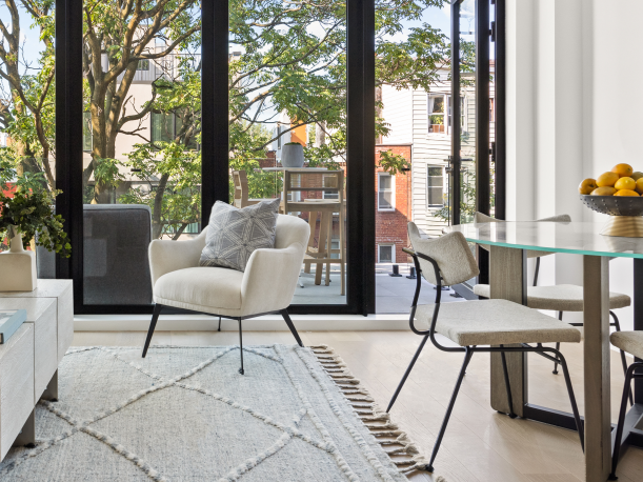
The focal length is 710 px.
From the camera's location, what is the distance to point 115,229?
13.7 feet

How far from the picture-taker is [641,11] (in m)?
3.93

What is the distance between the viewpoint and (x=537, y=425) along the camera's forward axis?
116 inches

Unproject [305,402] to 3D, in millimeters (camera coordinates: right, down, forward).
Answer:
(-91, 635, 2937)

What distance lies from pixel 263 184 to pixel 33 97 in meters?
1.52

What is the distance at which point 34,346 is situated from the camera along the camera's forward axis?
7.12 ft

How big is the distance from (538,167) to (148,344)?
8.39ft

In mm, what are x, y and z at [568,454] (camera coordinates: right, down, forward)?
(777, 692, 2655)

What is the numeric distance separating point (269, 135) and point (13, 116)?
62.6 inches

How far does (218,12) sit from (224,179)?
1030 millimetres

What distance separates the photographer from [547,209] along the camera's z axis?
14.7 ft

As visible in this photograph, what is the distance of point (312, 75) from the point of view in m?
4.37

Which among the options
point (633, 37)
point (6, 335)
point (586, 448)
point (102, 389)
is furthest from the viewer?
point (633, 37)

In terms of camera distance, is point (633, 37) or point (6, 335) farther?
point (633, 37)

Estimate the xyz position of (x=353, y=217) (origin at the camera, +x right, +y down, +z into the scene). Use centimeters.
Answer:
(16, -16, 449)

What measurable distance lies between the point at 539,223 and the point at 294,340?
149cm

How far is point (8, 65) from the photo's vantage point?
13.0ft

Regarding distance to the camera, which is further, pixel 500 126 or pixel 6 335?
pixel 500 126

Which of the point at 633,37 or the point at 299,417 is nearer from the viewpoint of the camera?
the point at 299,417

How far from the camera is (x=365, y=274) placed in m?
4.52

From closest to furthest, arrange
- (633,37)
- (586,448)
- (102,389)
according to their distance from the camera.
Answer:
(586,448) < (102,389) < (633,37)

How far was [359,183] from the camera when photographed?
14.7ft

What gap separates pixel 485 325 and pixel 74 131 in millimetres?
2705
